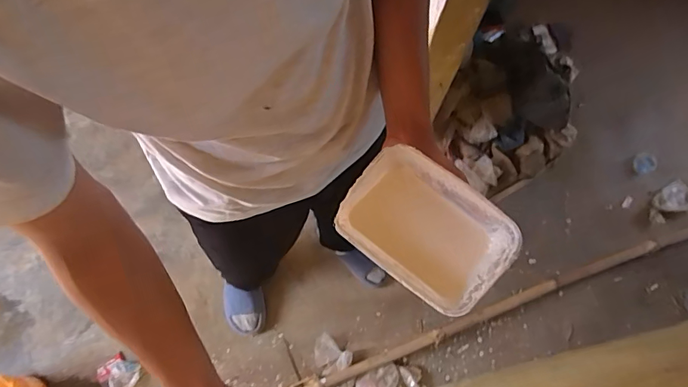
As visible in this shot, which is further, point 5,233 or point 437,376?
point 5,233

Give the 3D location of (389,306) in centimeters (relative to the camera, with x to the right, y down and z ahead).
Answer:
(14.3, 35.8, 139.4)

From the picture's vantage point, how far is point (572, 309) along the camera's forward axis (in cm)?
139.7

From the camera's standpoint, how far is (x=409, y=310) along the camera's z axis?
4.586 ft

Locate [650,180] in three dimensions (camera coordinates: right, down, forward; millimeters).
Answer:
(1070, -47, 1533)

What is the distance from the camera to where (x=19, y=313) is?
1.31 meters

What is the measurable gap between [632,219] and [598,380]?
29.12 inches

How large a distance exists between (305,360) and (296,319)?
121 mm

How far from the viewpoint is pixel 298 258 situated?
1.43 metres

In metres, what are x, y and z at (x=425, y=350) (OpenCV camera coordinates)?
(0.247, 0.479, 1.338)

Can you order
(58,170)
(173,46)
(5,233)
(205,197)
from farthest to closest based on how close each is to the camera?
(5,233) → (205,197) → (58,170) → (173,46)

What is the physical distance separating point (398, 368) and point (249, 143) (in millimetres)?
1061

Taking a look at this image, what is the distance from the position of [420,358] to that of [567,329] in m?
0.48

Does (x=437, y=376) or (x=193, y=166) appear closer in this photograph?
(x=193, y=166)

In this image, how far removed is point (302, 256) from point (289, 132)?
101.7cm

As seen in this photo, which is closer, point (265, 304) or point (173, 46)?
point (173, 46)

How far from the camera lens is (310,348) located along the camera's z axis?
4.324 ft

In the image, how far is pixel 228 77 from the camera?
348 mm

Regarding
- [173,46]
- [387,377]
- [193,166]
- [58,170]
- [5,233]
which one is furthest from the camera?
[5,233]

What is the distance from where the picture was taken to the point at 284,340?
1.33 metres

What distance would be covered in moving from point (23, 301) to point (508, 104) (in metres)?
1.61

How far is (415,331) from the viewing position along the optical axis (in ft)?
4.46

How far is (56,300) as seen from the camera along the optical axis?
1.34 meters
